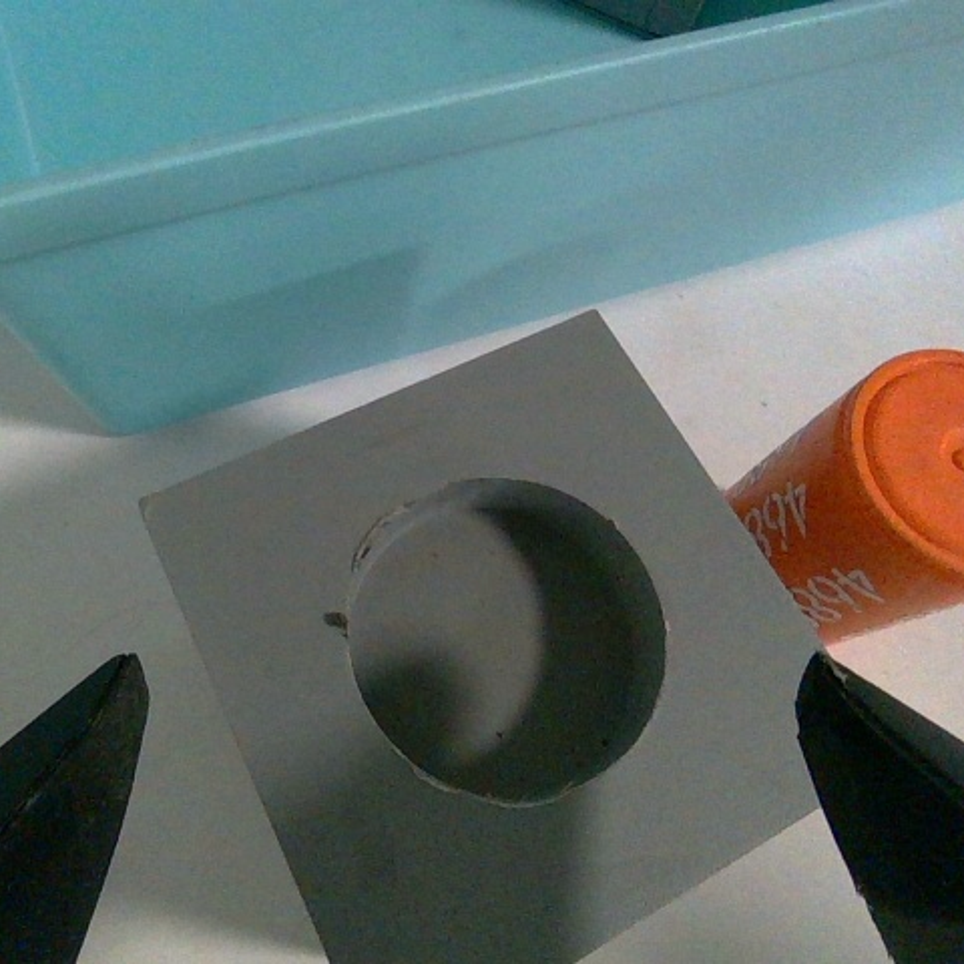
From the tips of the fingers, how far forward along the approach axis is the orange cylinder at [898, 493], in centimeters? 4.1
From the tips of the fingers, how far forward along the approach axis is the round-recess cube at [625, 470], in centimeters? 4.1
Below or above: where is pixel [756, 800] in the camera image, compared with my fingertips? below
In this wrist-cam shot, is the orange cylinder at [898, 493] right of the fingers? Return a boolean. true
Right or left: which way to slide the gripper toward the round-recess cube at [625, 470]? right
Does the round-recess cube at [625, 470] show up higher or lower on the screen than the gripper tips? higher
